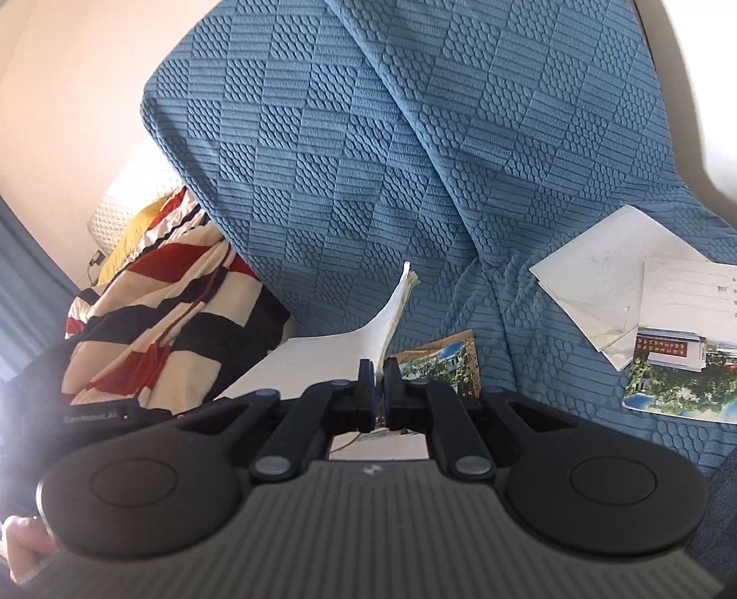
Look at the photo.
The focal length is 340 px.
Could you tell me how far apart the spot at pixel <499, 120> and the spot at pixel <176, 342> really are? 54.6 cm
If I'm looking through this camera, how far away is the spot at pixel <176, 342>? 47.0 cm
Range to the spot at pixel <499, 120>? 33.1 cm
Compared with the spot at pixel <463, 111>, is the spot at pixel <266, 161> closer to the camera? no
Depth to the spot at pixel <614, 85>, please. 27.4 cm
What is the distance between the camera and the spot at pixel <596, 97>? 29.1 cm
